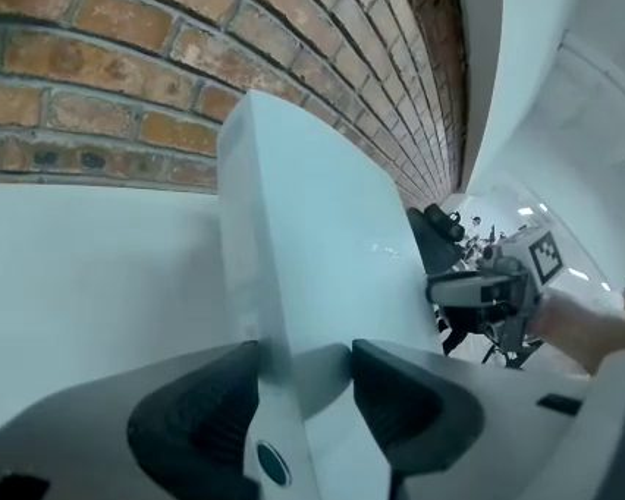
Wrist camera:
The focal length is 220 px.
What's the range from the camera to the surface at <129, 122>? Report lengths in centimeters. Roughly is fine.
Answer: 21
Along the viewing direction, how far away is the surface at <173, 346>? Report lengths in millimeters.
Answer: 186
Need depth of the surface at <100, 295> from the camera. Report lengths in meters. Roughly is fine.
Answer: 0.16
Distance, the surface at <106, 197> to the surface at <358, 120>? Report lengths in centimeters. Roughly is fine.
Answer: 54
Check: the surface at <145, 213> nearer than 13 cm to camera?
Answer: No.
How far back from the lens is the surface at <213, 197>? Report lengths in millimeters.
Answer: 387
